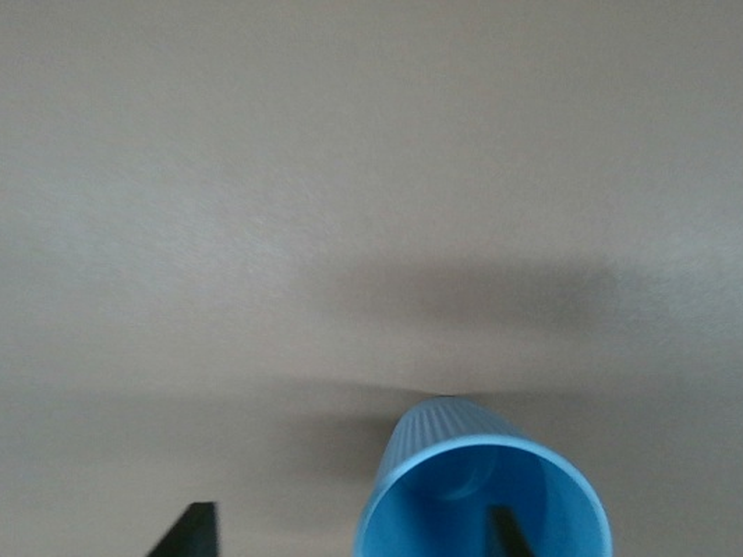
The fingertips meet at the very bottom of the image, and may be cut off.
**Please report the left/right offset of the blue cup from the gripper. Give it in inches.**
right by 1.8 inches

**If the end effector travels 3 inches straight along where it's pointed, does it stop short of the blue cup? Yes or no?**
yes

